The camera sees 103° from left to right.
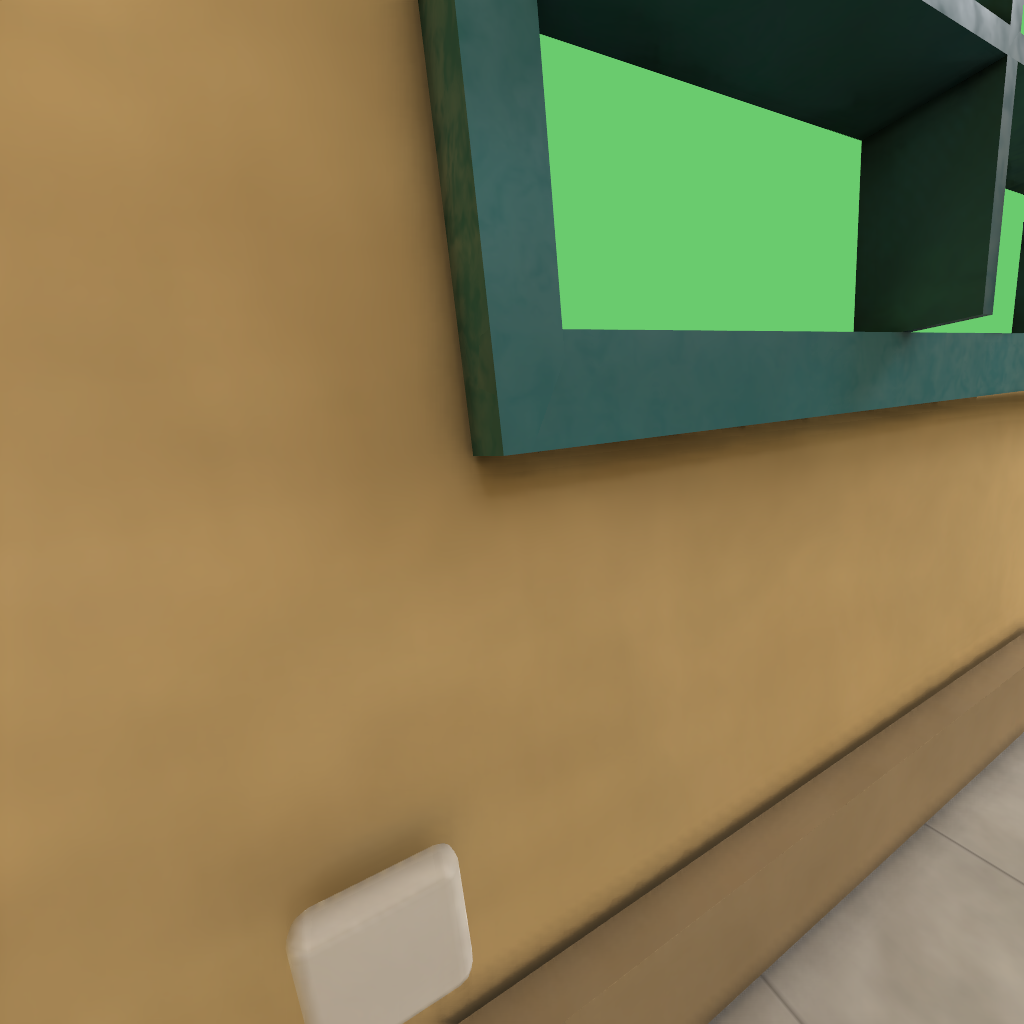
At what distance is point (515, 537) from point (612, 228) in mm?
317

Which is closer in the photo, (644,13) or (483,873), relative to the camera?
(644,13)

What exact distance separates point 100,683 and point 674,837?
0.654 meters

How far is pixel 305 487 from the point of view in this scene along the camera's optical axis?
0.315m

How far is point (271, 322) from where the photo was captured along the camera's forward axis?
293mm

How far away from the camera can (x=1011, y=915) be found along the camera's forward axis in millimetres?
606

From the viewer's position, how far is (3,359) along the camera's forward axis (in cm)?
24.1

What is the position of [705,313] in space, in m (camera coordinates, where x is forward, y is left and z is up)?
(0.461, -0.219, 0.225)

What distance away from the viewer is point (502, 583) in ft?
1.299

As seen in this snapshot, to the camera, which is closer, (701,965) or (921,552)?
(701,965)

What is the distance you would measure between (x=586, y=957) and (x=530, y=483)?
54.8cm

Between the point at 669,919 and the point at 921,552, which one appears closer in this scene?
the point at 669,919

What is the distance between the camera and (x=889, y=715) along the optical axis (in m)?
0.768

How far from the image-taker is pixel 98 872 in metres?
0.290

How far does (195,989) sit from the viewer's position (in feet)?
1.069

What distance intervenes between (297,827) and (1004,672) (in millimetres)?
1325

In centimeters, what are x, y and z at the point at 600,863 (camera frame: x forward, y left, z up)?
(49.8, -10.8, -42.9)

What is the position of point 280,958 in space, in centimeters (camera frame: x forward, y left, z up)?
(35.1, 19.9, -38.4)

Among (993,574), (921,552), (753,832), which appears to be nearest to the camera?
(753,832)

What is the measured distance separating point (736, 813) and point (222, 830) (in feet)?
2.154

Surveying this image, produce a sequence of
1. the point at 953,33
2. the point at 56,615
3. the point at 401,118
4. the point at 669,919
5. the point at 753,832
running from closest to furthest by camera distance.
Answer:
the point at 56,615
the point at 401,118
the point at 953,33
the point at 669,919
the point at 753,832

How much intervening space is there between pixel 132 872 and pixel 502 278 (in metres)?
0.508

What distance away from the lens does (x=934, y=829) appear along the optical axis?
2.416 feet
